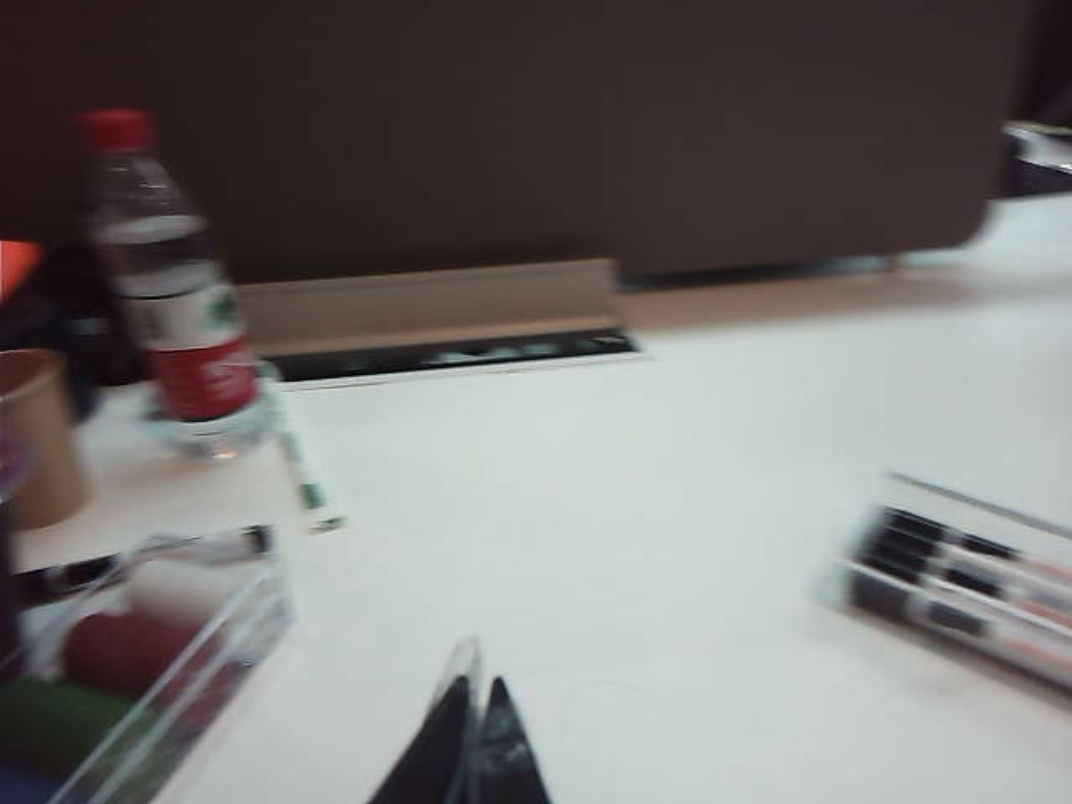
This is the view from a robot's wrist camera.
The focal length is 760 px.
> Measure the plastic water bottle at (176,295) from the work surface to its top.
221 millimeters
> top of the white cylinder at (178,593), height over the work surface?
41 millimeters
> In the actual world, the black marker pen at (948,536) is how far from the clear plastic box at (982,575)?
32 millimeters
